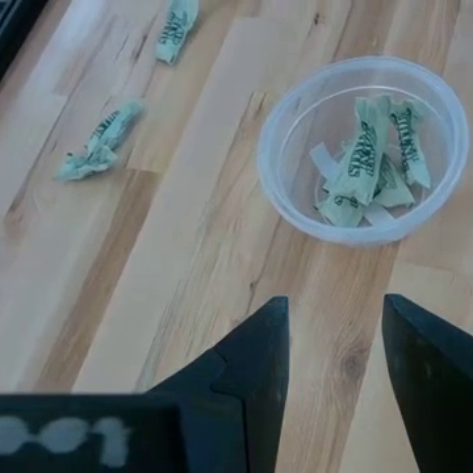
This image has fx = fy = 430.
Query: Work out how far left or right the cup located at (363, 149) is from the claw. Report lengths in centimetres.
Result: 2.4 centimetres to the right
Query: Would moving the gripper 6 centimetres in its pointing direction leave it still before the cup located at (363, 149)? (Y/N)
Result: Y
